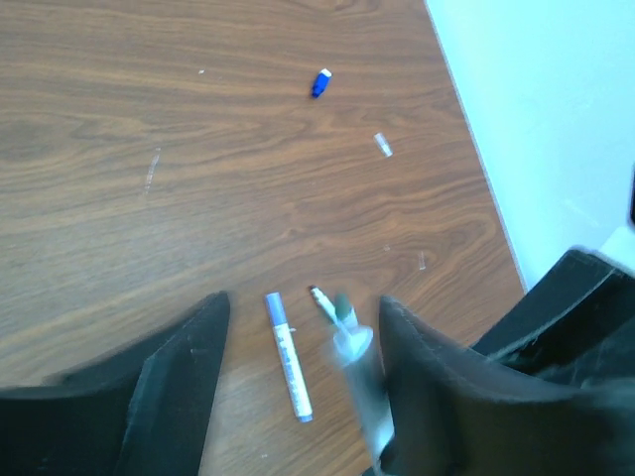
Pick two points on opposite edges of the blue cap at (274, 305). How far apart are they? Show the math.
Physical size ≈ 3.0 cm
Endpoints: (272, 293), (279, 324)
Apparent size = √((279 - 272)² + (324 - 293)²) = 32 px
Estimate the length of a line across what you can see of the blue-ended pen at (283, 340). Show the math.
Physical size ≈ 12.2 cm
Endpoints: (271, 294), (306, 421)
Apparent size = √((306 - 271)² + (421 - 294)²) = 132 px
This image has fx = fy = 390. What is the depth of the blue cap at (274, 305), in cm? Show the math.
Depth = focal length · physical size / apparent size = 390 · 3.0 / 32 = 36.6 cm
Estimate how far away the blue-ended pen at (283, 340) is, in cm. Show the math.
Depth = focal length · physical size / apparent size = 390 · 12.2 / 132 = 36.0 cm
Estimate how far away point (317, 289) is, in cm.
39.8
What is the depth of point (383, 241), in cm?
47.2
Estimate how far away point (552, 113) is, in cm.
60.6
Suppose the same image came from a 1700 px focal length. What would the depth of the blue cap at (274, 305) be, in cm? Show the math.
Depth = focal length · physical size / apparent size = 1700 · 3.0 / 32 = 159.4 cm
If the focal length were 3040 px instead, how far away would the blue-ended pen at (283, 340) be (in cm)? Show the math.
Depth = focal length · physical size / apparent size = 3040 · 12.2 / 132 = 281.0 cm
